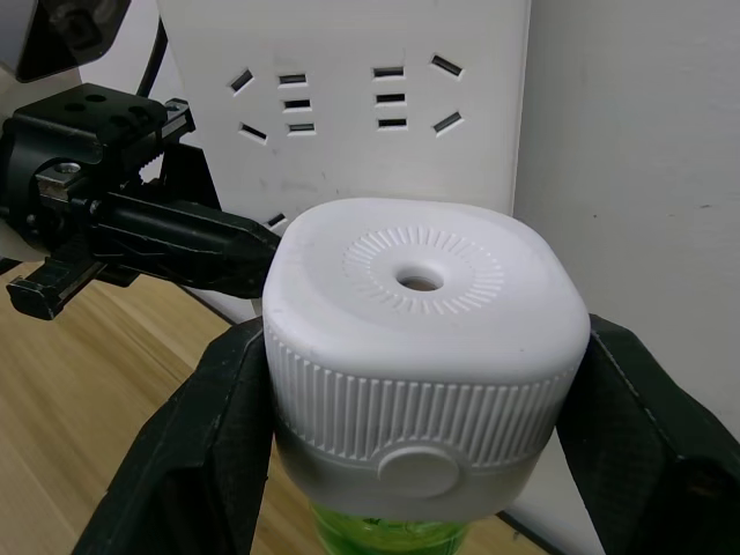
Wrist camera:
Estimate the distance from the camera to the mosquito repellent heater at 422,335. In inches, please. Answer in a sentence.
I'd estimate 2.7 inches.
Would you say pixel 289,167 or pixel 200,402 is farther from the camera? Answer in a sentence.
Pixel 289,167 lies farther out.
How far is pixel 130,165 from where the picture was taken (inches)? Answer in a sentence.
That's 5.6 inches.
